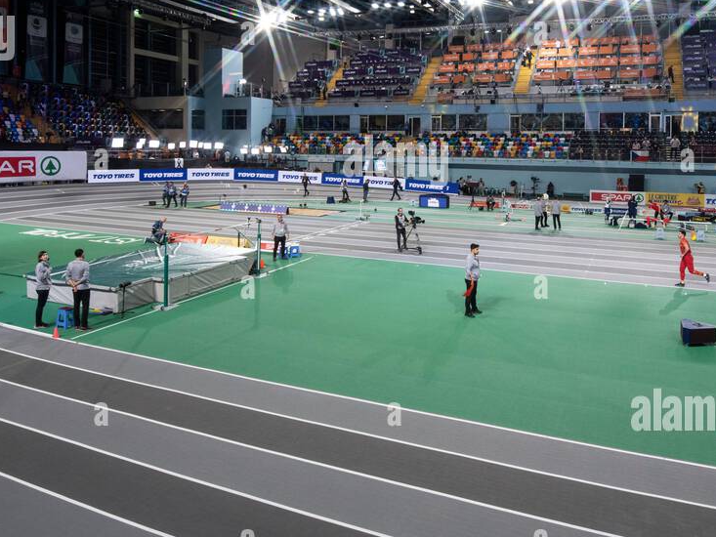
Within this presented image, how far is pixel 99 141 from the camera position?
153ft

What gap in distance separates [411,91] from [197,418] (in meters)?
51.2

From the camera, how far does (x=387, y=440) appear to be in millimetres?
7340

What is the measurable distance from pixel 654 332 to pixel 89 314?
11.6 m

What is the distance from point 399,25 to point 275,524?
52.2 meters

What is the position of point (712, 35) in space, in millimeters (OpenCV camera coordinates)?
(30480, -19958, 45269)

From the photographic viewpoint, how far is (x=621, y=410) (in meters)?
7.96

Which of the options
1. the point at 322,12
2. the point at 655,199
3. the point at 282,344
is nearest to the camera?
the point at 282,344

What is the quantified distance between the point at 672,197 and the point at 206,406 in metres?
33.8

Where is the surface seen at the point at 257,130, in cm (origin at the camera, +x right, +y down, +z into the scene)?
(-989, -1391, 5655)

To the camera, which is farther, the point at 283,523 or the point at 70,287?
the point at 70,287

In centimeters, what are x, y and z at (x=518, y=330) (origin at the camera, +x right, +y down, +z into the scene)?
(323, 121, 1142)

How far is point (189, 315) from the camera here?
12752mm

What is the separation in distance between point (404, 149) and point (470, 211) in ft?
47.2

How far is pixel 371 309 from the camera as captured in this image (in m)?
12.9

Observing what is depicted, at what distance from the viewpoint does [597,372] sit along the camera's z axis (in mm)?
9284

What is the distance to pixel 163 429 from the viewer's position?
7790 millimetres

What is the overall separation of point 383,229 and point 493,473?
1911 cm

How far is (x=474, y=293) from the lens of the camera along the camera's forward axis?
12.3 meters

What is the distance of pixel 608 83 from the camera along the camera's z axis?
4404 cm

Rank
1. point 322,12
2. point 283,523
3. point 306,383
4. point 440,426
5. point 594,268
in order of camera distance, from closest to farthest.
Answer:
point 283,523 < point 440,426 < point 306,383 < point 594,268 < point 322,12

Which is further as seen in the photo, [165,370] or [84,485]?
[165,370]

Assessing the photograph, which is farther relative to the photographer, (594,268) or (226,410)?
(594,268)
